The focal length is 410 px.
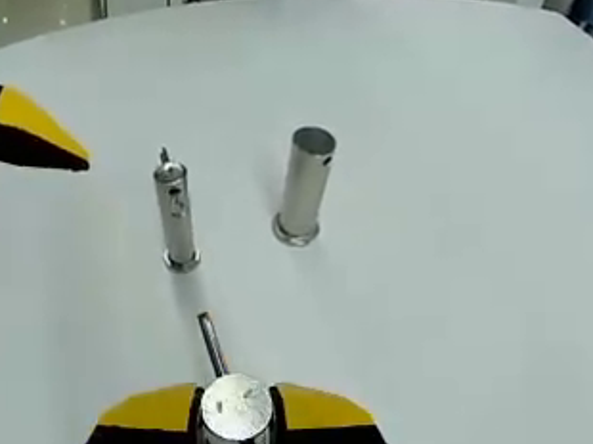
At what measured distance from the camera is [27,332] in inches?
6.31

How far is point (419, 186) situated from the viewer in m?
0.261

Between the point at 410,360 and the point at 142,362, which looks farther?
the point at 410,360

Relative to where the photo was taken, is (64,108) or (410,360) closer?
(410,360)

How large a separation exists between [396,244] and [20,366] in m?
0.209

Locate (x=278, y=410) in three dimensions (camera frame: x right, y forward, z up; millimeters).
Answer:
(-3, 105, -52)

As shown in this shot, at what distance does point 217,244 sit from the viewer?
21.1 cm

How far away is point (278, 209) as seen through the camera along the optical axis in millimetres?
231

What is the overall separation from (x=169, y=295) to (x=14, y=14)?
9.546 ft

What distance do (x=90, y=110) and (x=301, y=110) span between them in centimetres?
15.9

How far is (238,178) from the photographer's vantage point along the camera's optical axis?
24.2cm

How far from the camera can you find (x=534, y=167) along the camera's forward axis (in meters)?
0.299

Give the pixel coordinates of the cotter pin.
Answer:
(209, 343)

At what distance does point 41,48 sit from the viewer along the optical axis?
32.2 centimetres

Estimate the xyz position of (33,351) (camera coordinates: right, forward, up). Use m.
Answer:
(-0.121, 0.155, -0.064)

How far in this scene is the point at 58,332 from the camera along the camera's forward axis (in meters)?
0.164

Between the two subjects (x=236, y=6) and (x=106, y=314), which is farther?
(x=236, y=6)

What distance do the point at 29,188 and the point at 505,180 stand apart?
13.21 inches
